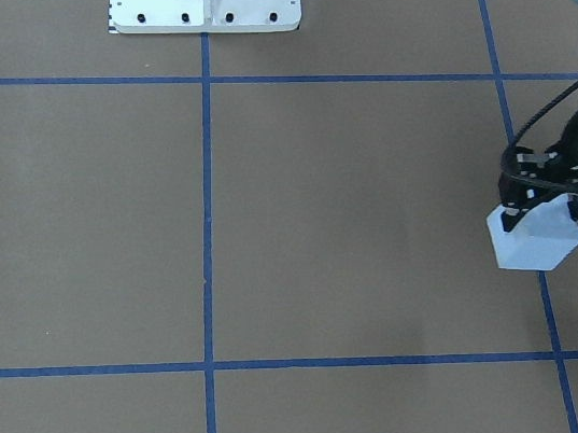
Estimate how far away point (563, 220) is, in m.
0.729
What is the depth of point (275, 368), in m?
0.837
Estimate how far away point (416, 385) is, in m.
0.839
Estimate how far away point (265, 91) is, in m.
0.997
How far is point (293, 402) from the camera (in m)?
0.819
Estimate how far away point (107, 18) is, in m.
1.025
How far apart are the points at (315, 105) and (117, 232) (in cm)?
31.4
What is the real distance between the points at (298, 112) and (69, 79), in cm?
30.6
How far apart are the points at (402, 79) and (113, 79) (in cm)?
38.7
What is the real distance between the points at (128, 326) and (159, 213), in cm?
15.1
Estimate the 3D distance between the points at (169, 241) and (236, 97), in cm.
22.8
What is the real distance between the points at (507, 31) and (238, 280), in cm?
54.7
